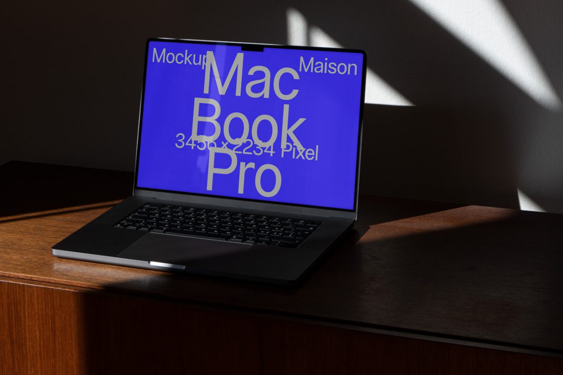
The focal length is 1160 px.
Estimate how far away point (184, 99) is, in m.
1.750
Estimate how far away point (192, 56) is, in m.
1.751
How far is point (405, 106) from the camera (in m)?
1.818
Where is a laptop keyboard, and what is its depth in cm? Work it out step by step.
Position in the image: (220, 224)
Opposite edges: (116, 223), (310, 232)
Size in the image = √((310 - 116)² + (232 - 223)²) = 194 px
Physical size ≈ 27.6 cm
Depth = focal length · physical size / size in the image = 1160 · 27.6 / 194 = 165.0 cm
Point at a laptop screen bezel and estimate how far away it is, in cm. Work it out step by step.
Position in the image: (251, 201)
Opposite edges: (140, 118), (361, 139)
Size in the image = √((361 - 140)² + (139 - 118)²) = 222 px
Physical size ≈ 33.4 cm
Depth = focal length · physical size / size in the image = 1160 · 33.4 / 222 = 174.5 cm
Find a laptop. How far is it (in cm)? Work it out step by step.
Position in the image: (237, 163)
Opposite edges: (100, 262), (364, 61)
Size in the image = √((364 - 100)² + (262 - 61)²) = 332 px
Physical size ≈ 48.8 cm
Depth = focal length · physical size / size in the image = 1160 · 48.8 / 332 = 170.5 cm
